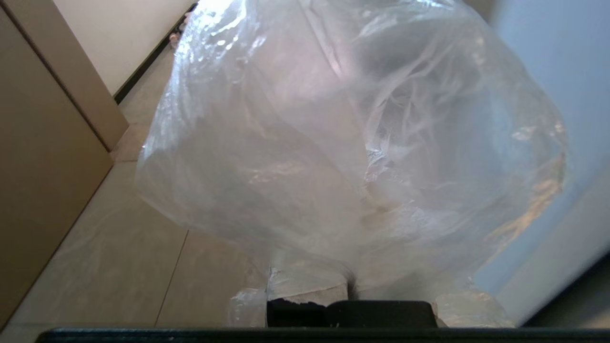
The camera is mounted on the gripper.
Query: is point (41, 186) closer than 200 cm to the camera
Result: Yep
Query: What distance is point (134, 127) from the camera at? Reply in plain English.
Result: The depth of point (134, 127) is 133.9 cm.
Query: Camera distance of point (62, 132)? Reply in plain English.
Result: The z-distance from the camera to point (62, 132) is 95.8 cm.
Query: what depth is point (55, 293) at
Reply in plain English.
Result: Point (55, 293) is at a depth of 80.9 cm.
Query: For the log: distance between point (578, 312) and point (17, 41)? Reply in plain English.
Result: As the crow flies, point (578, 312) to point (17, 41) is 136.3 cm.
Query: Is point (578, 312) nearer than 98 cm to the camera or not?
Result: Yep
